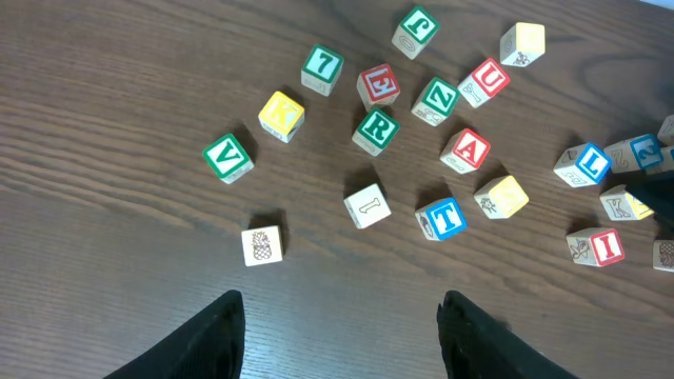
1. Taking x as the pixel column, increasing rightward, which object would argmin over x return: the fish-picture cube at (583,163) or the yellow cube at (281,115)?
The yellow cube.
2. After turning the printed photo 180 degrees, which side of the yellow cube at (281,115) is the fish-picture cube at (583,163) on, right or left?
Left.
